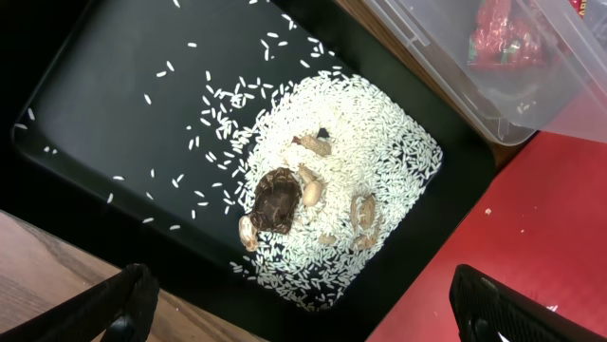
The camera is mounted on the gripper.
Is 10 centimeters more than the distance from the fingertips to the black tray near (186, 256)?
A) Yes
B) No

B)

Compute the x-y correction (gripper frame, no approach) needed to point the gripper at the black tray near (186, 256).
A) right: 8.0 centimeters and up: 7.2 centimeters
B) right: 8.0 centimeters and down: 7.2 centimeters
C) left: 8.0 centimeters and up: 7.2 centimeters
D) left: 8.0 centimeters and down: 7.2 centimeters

D)

